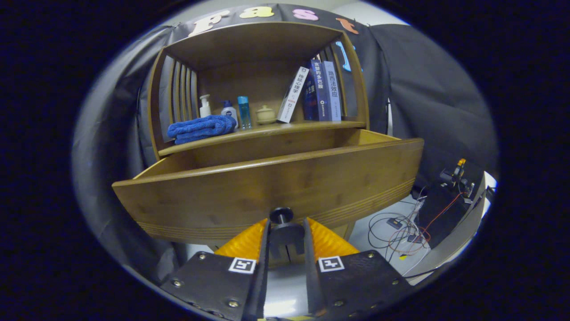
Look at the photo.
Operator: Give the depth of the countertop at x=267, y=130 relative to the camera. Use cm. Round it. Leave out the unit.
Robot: 29
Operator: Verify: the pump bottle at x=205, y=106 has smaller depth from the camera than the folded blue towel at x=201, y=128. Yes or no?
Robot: No.
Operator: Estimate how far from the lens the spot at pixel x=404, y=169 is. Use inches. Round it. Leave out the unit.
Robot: 8
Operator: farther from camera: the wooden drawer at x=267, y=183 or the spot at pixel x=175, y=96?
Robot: spot at pixel x=175, y=96
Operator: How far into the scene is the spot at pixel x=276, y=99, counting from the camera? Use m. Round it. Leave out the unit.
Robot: 0.58
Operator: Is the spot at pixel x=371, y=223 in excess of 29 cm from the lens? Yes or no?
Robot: Yes.
